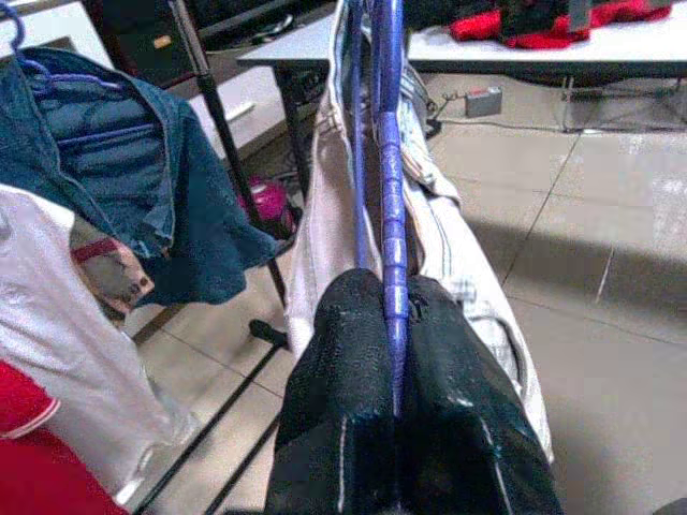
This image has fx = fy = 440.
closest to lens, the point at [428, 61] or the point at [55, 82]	point at [55, 82]
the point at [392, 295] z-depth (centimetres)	7.7
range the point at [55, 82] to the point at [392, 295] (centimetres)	60.2
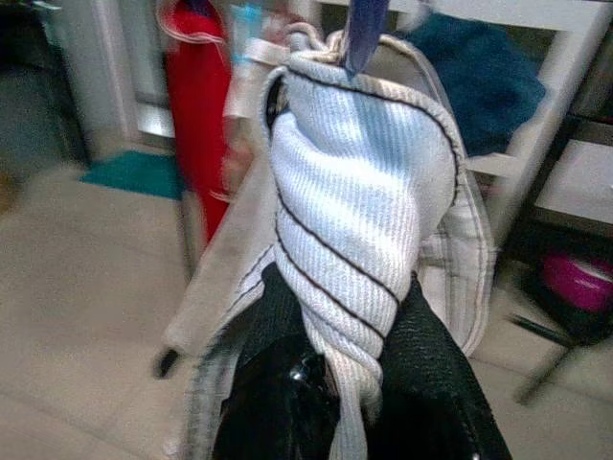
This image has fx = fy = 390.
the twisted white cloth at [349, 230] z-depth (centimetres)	6.0
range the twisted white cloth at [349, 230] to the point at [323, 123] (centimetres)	1.8
